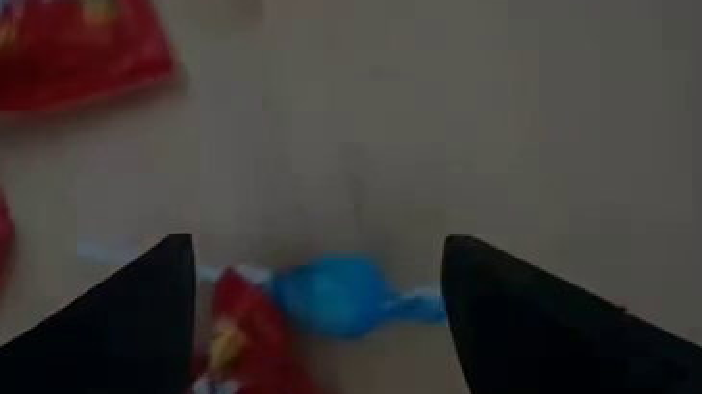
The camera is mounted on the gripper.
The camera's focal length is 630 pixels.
<question>Determine whether the gripper is lined up with the blue lollipop at (x=339, y=295) to a tolerance of 1.6 inches. Answer yes or no.</question>
<answer>yes</answer>
<question>Does the TCP fall short of the blue lollipop at (x=339, y=295) after 2 inches along its heading? Answer yes or no.</question>
<answer>no</answer>
